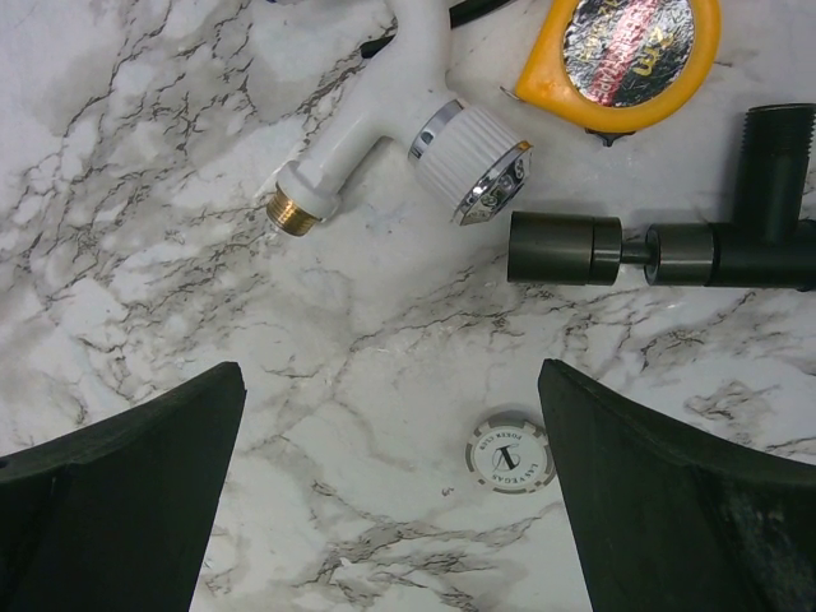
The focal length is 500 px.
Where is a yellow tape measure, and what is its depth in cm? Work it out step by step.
Location: (613, 66)
Edge pixels: (523, 72), (708, 72)
Size in the image = 708 - 523 = 185 px
Physical size ~ 5.9 cm
Depth = focal length * physical size / size in the image = 500 * 5.9 / 185 = 15.9 cm
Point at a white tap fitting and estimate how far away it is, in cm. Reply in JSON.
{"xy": [472, 160], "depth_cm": 16.7}
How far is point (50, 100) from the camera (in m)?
0.233
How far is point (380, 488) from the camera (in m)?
0.266
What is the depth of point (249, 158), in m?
0.222
